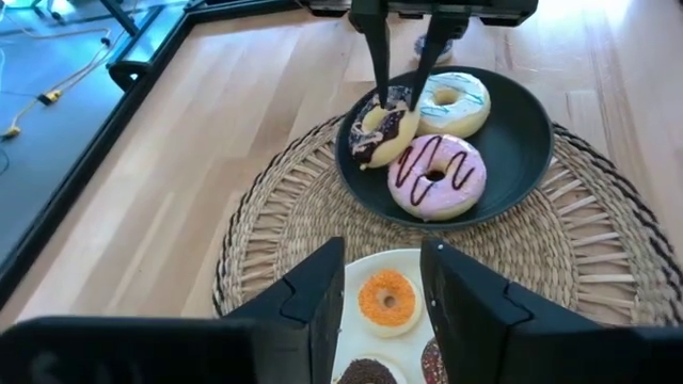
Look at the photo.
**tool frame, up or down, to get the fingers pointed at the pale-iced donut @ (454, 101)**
up

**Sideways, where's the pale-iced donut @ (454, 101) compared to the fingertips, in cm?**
right by 9.8 cm

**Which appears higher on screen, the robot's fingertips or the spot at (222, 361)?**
the robot's fingertips

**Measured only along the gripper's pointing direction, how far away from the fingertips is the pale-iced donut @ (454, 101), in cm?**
25.9 cm

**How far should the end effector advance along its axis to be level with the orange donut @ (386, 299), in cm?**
12.0 cm

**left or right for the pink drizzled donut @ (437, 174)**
right

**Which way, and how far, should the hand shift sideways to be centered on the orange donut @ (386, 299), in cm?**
right by 2.1 cm

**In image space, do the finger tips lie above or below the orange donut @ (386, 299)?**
above

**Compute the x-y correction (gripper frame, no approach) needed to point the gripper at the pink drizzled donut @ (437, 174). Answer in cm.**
right by 7.1 cm, down by 3.1 cm

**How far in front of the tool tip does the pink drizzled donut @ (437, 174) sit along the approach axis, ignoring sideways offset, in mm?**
197 mm

